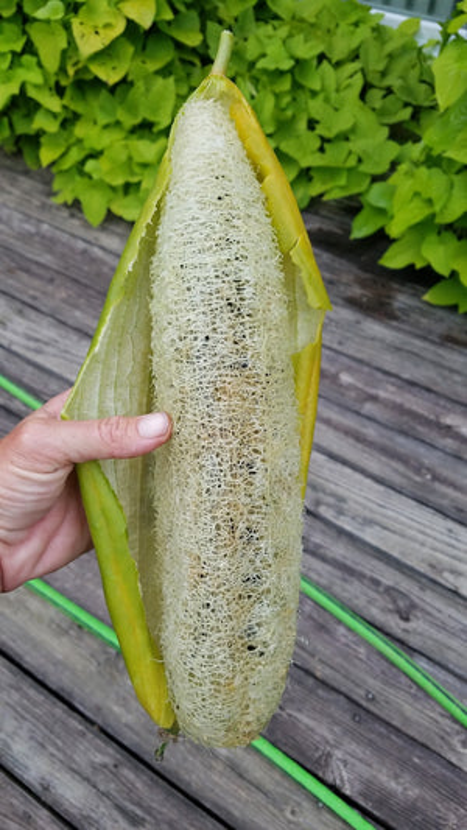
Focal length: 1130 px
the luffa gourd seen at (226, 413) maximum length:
37 cm
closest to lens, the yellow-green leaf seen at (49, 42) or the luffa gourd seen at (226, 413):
the luffa gourd
